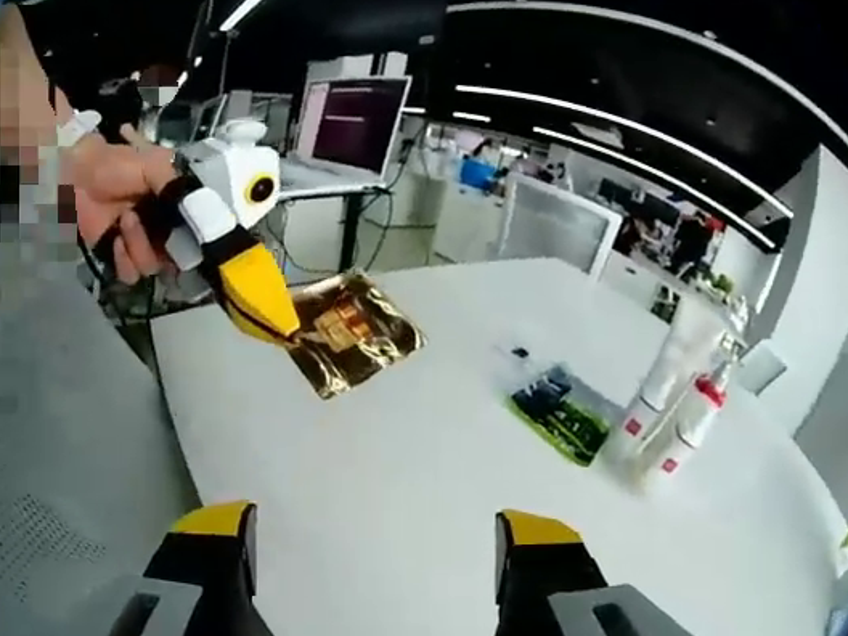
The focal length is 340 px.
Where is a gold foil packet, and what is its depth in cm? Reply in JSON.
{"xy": [352, 334], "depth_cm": 16.5}
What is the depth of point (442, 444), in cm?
28.2
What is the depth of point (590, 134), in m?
3.66
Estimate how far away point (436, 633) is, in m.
0.15
